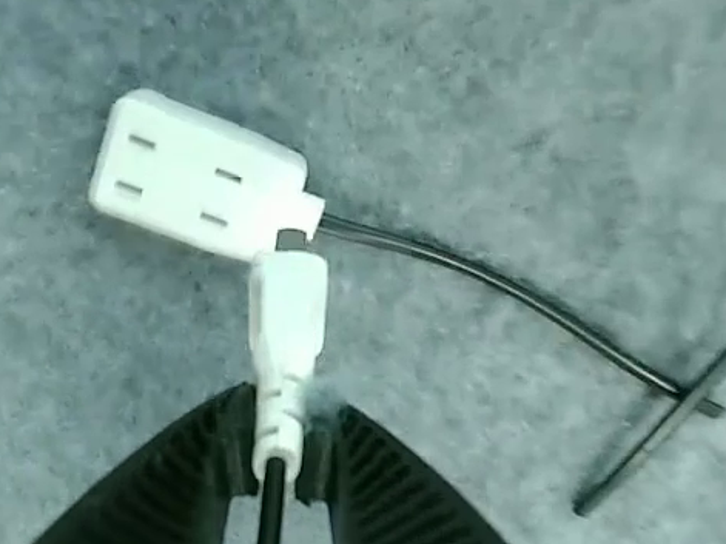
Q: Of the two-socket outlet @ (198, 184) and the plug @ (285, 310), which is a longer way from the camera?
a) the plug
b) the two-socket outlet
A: b
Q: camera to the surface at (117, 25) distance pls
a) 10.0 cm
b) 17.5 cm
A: b
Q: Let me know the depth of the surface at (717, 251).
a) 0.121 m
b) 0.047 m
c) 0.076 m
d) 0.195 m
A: d
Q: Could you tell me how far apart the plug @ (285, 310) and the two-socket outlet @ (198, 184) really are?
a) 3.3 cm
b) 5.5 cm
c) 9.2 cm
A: b
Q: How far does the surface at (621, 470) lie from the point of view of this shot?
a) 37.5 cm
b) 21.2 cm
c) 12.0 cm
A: b
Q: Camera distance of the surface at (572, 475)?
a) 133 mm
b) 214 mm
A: b
